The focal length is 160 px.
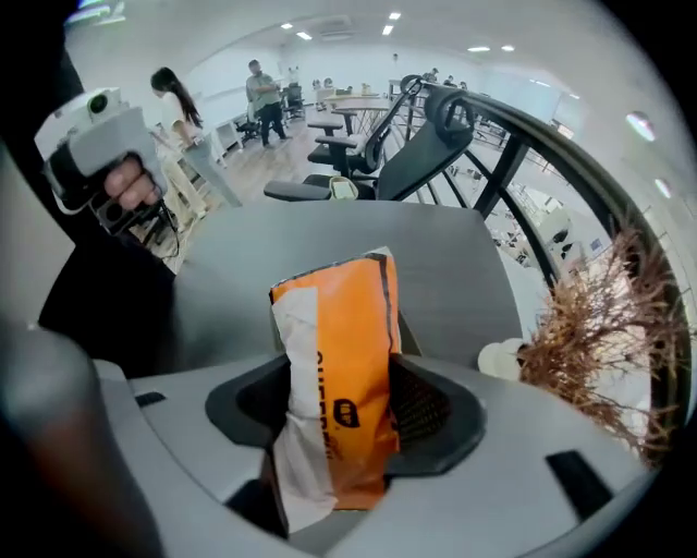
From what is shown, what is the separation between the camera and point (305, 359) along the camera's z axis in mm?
75

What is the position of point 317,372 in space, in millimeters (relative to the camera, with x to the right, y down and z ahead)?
(-15, 48, 74)

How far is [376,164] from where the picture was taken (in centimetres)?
115.7

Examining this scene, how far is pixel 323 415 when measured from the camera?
72mm

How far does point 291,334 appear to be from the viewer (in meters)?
0.076

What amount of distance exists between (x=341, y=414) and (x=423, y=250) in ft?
0.981

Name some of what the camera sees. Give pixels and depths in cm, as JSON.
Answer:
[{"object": "tissue pack", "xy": [338, 359], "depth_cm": 7.4}]

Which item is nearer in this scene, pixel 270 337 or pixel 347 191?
pixel 270 337

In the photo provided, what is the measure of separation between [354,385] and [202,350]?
0.317m

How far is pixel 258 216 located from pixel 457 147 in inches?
21.14

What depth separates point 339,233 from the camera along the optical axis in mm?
325

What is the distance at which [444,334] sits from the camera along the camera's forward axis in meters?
0.226

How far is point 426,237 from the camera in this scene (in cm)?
31.4

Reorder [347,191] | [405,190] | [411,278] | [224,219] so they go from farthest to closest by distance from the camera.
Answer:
[347,191], [405,190], [224,219], [411,278]

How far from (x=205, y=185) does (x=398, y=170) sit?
3.235 meters

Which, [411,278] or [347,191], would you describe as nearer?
[411,278]

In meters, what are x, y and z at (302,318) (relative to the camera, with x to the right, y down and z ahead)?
(-0.022, 0.021, 0.076)

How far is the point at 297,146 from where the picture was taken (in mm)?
2501
